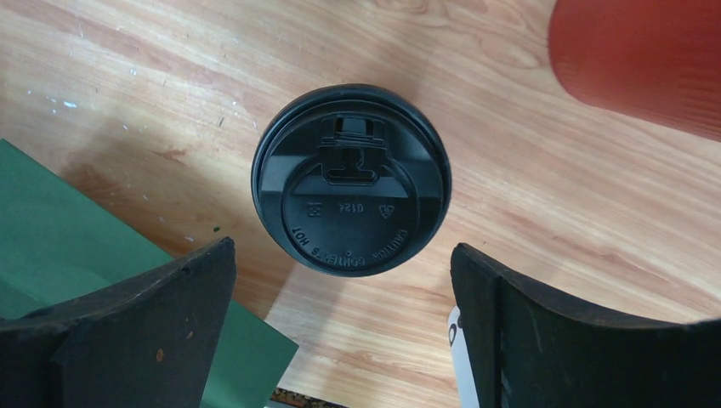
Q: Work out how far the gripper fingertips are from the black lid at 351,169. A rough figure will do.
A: around 3 centimetres
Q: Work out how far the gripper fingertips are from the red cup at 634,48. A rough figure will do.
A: around 16 centimetres
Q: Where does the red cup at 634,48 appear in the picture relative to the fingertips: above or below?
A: above
